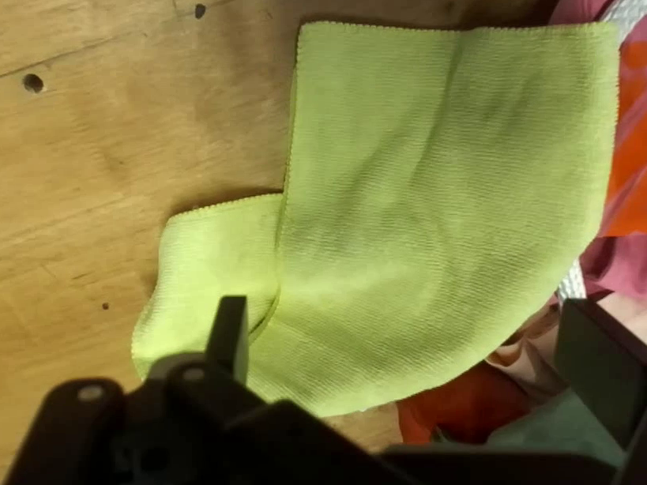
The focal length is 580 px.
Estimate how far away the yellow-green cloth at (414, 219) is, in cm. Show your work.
True span ≈ 20.0 cm
Edges: (170, 218), (599, 221)
Apparent span = √((599 - 170)² + (221 - 218)²) = 429 px
Depth = focal length · true span / apparent span = 580 · 20.0 / 429 = 27.0 cm
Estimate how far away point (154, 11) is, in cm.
27.1
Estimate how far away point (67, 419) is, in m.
0.100
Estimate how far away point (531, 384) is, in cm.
32.0
